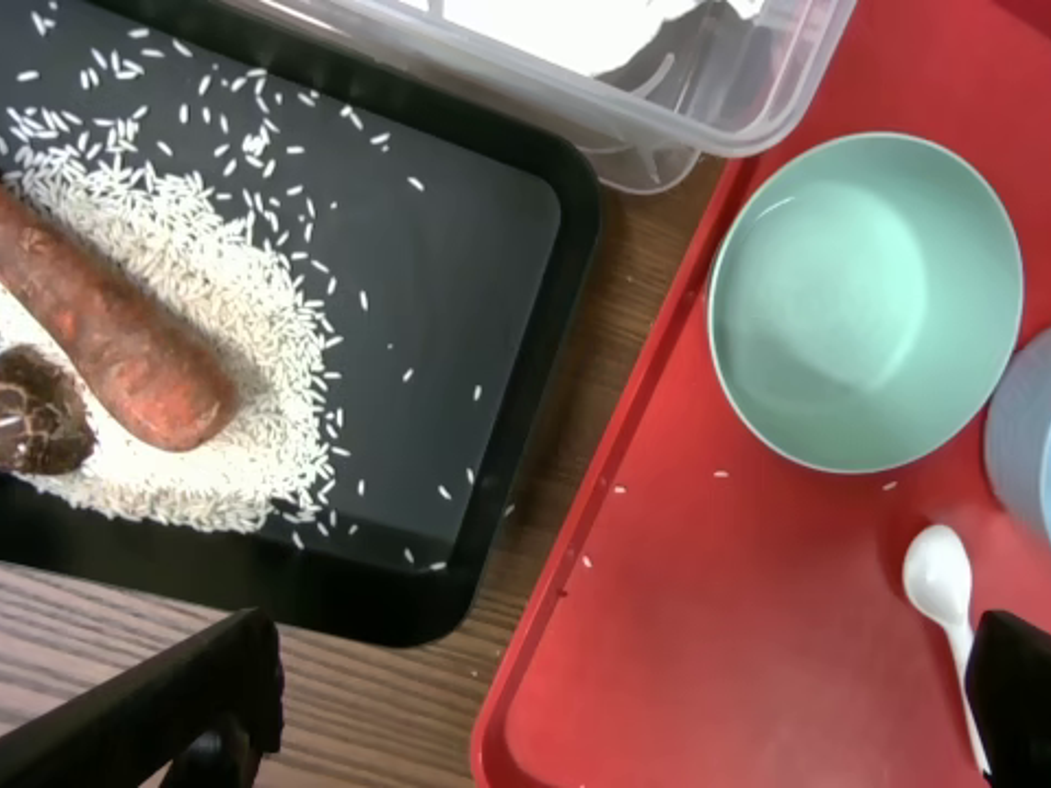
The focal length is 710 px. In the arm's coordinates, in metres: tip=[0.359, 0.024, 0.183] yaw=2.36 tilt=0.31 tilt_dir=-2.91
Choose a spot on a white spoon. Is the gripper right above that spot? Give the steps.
White spoon: pixel (938, 576)
Where the gripper would land: (546, 397)
Error right in the image ≈ 0.174 m
Error up in the image ≈ -0.088 m
Image right, in the arm's axes = (cos(yaw), sin(yaw)) = (cos(2.36), sin(2.36)) = (-0.710, 0.704)
Image up, in the arm's axes = (-sin(yaw), cos(yaw)) = (-0.704, -0.710)
Move = error right * image right + error up * image up = 0.174 * (-0.710, 0.704) + (-0.088) * (-0.704, -0.710) = (-0.062, 0.185) m
Goal = tip + move = (0.359, 0.024) + (-0.062, 0.185) = (0.297, 0.209) m
Length of the move = sqrt((-0.062)^2 + 0.185^2) = 0.195 m
Lined up (within 0.02 m)? 0.195 >= 0.02, so no
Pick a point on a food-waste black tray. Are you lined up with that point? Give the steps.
Food-waste black tray: pixel (465, 244)
Where the gripper would land: (546, 397)
Error right in the image ≈ -0.029 m
Error up in the image ≈ 0.056 m
Image right, in the arm's axes = (cos(yaw), sin(yaw)) = (cos(2.36), sin(2.36)) = (-0.710, 0.704)
Image up, in the arm's axes = (-sin(yaw), cos(yaw)) = (-0.704, -0.710)
Move = error right * image right + error up * image up = -0.029 * (-0.710, 0.704) + 0.056 * (-0.704, -0.710) = (-0.019, -0.060) m
Goal = tip + move = (0.359, 0.024) + (-0.019, -0.060) = (0.340, -0.036) m
Length of the move = sqrt((-0.019)^2 + (-0.060)^2) = 0.063 m
Lined up (within 0.02 m)? 0.063 >= 0.02, so no
